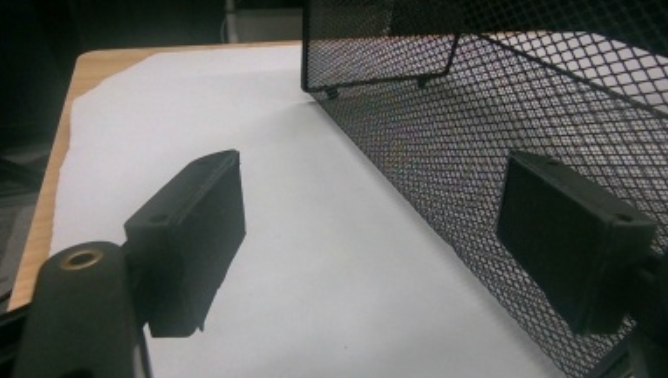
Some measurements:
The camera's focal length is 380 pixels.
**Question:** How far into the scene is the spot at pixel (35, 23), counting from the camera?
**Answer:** 122 cm.

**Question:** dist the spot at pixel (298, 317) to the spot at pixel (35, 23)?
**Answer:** 150 cm.

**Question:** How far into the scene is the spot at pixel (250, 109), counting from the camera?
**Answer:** 34 cm.

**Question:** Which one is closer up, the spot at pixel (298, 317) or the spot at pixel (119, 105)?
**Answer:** The spot at pixel (298, 317).

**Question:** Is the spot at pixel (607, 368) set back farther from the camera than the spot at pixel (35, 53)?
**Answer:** No.

